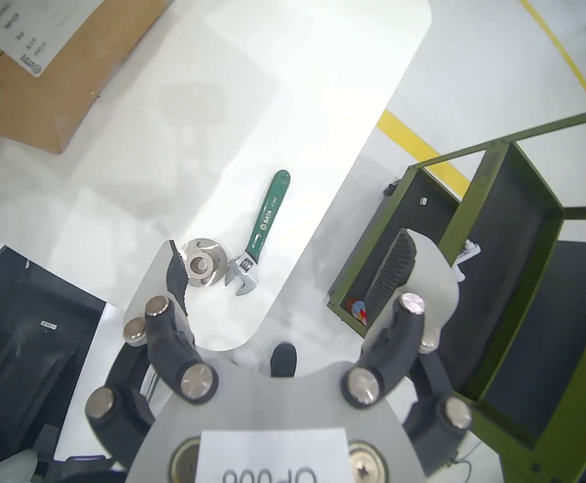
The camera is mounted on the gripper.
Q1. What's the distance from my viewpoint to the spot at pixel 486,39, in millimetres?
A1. Looks like 1063mm.

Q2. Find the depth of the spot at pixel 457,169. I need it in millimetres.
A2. Estimated at 1046mm.

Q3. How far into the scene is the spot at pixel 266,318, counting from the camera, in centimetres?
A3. It's about 89.9cm away.

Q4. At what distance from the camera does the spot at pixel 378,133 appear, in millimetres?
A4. It's about 954mm away.

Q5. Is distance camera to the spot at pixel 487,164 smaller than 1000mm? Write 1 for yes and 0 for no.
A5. 1

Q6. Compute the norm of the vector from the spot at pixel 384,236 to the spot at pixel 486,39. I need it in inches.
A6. Best guess: 55.0in.

